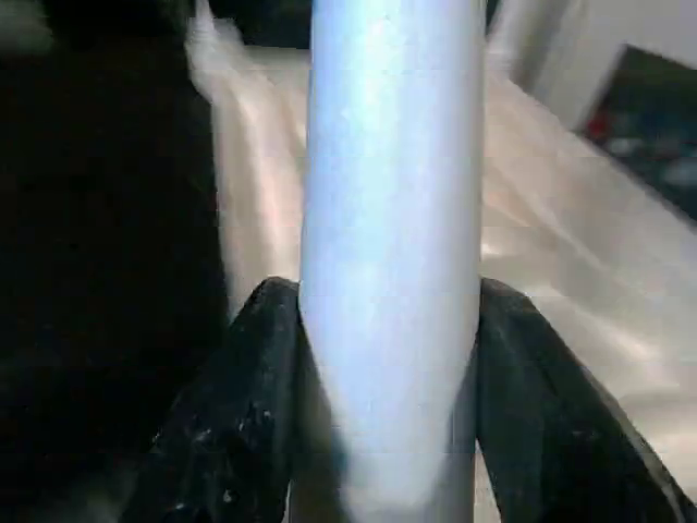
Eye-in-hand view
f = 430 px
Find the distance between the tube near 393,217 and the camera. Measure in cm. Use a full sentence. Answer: The z-distance from the camera to the tube near 393,217 is 8.0cm.
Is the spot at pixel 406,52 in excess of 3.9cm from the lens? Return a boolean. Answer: True
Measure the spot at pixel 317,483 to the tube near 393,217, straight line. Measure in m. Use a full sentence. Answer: A string stretched from the spot at pixel 317,483 to the tube near 393,217 would measure 0.053m.
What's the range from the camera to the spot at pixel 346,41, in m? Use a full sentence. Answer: The spot at pixel 346,41 sits 0.084m from the camera.
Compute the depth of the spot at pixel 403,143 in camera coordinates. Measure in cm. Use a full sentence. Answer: From where the picture was taken, the spot at pixel 403,143 is about 8.0cm away.
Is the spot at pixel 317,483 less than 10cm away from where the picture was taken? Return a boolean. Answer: True
